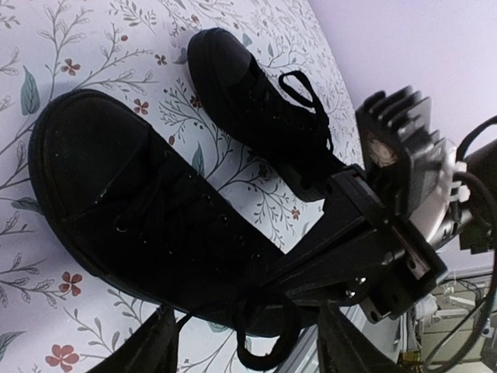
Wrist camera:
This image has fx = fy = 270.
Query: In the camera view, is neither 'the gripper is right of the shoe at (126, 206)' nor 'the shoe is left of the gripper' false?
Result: Yes
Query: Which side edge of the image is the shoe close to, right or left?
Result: Left
